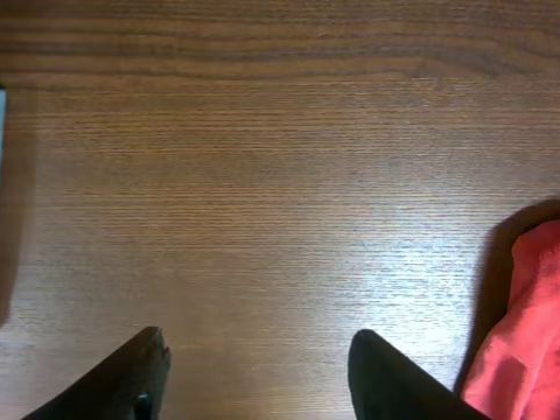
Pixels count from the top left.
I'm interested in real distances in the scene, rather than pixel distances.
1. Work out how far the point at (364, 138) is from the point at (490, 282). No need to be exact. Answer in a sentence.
My estimate is 0.13 metres.
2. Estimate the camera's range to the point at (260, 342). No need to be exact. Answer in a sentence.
It's 0.27 metres away.
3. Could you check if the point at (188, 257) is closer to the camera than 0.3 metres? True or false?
true
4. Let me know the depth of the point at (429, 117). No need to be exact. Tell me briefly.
Roughly 0.22 metres from the viewpoint.
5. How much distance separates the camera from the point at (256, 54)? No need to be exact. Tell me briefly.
Maybe 0.20 metres.
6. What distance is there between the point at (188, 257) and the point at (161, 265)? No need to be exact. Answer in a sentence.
The distance is about 0.02 metres.
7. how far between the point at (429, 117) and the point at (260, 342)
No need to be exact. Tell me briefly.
Close to 0.18 metres.
